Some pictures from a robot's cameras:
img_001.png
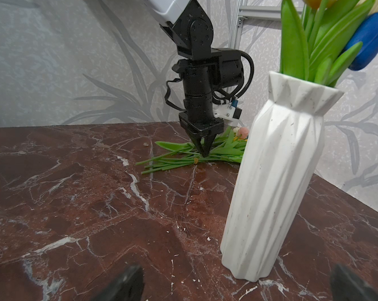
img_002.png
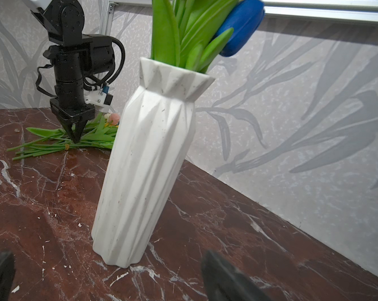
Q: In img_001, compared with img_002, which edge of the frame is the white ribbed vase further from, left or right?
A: left
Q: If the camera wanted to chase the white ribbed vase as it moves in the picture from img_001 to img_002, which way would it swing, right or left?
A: left
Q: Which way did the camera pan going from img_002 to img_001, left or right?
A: left
